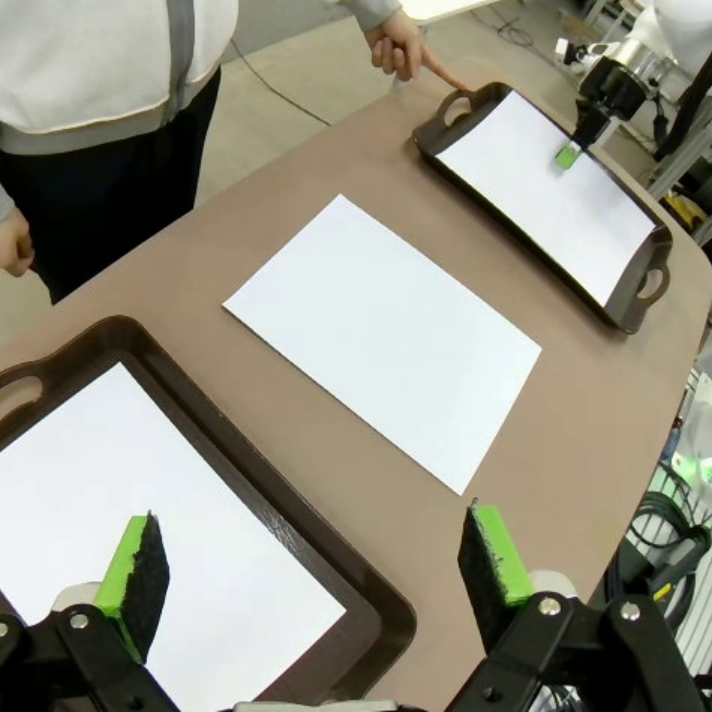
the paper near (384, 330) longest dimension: 298 millimetres.
